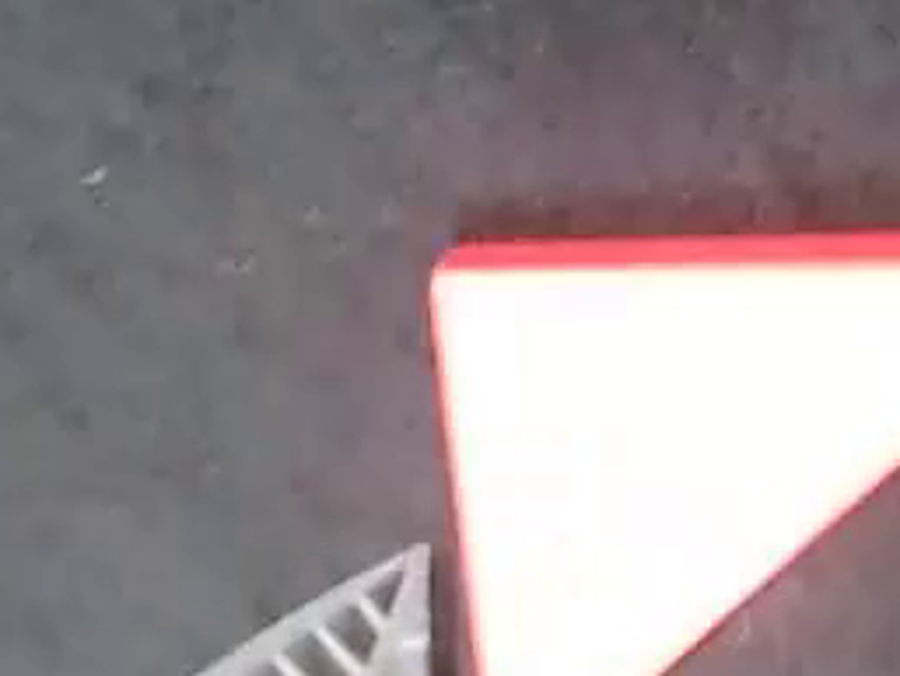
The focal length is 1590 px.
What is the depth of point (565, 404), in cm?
17.4
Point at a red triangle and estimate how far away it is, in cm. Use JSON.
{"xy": [677, 429], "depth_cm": 17.2}
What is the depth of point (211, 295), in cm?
18.7
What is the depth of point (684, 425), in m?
0.172
